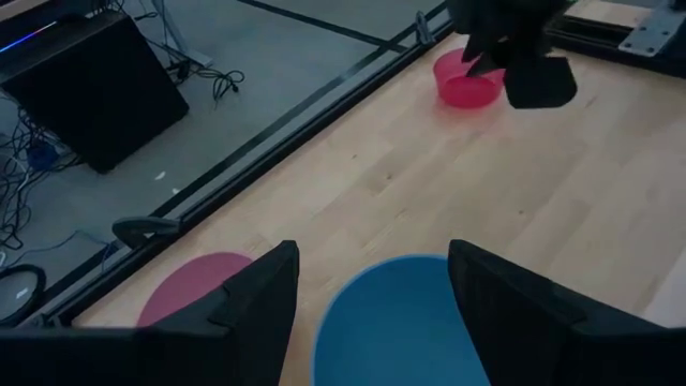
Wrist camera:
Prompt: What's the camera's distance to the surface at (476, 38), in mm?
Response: It's about 364mm away.

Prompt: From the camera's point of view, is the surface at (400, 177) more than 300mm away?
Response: Yes.

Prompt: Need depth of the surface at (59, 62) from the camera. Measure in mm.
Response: Depth: 1532mm.

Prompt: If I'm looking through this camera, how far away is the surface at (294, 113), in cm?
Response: Approximately 191.4cm.

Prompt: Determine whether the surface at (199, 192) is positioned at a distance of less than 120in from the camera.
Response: Yes.

